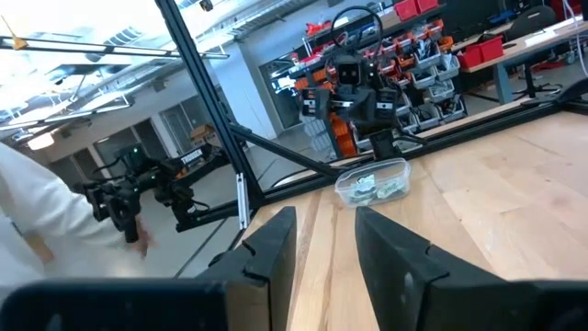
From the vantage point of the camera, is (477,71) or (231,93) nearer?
(477,71)

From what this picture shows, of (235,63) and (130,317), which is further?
(235,63)

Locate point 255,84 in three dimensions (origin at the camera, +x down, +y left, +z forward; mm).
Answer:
(-1489, 703, 5301)

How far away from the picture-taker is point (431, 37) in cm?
208.4

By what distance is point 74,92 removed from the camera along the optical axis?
4.646 meters

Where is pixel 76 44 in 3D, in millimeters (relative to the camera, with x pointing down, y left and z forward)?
(-1563, 2773, 3746)

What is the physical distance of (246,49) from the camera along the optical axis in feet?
17.250

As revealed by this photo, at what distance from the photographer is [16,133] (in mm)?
4548

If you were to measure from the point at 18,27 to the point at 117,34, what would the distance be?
0.991 meters

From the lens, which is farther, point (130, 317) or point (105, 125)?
point (105, 125)

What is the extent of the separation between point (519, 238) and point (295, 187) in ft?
1.718

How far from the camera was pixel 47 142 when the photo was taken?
492.0 centimetres

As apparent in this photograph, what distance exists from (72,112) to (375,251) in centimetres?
610.4

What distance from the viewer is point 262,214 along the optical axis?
76.4cm

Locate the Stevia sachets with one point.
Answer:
[369,188]

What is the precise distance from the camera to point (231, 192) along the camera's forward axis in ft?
2.935

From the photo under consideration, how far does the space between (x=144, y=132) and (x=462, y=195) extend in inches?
213.69

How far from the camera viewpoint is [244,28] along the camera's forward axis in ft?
17.025
